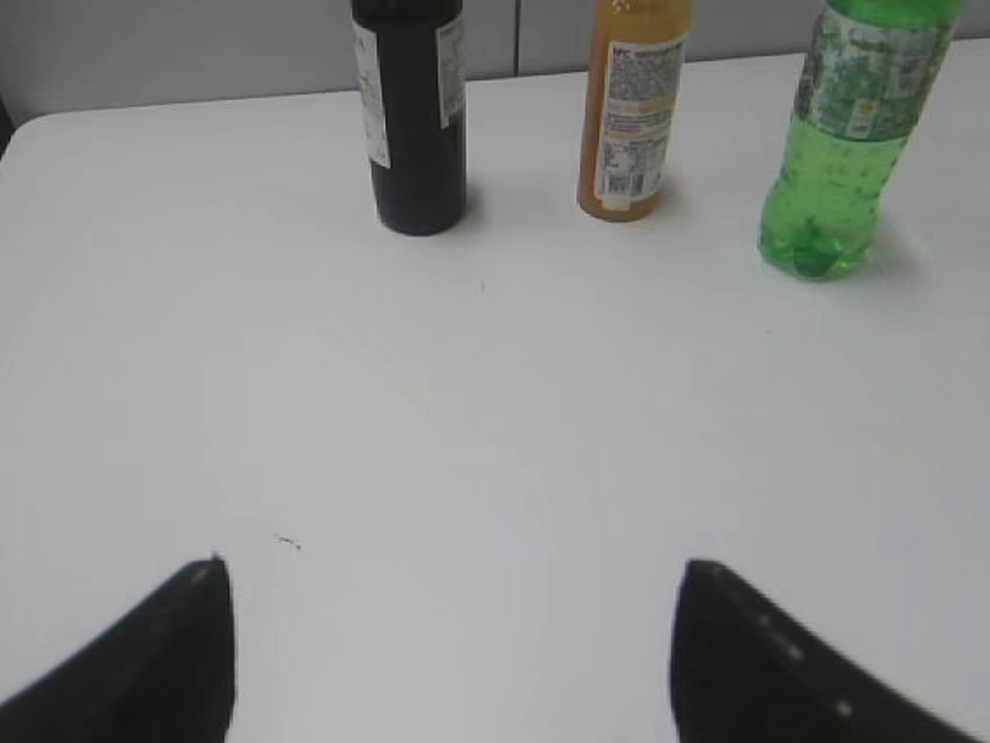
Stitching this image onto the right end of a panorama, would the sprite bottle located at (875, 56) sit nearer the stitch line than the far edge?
No.
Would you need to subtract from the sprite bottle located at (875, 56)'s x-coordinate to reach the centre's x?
Yes.
